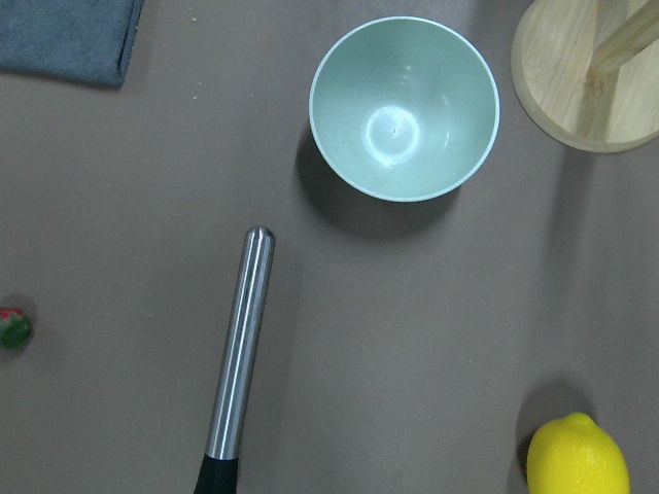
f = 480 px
Range to the surface at <622, 28>, in mm?
approx. 344 millimeters
Is it more than 260 millimeters from the camera to the surface at <212, 415>?
yes
Report the depth value at the surface at <302, 99>. Measure in mm.
approx. 391 millimeters
How far off is the surface at <218, 362> from whoever took this picture, in mm?
approx. 371 millimeters
How much distance separates the camera from the surface at <469, 419>, in mm?
approx. 369 millimeters
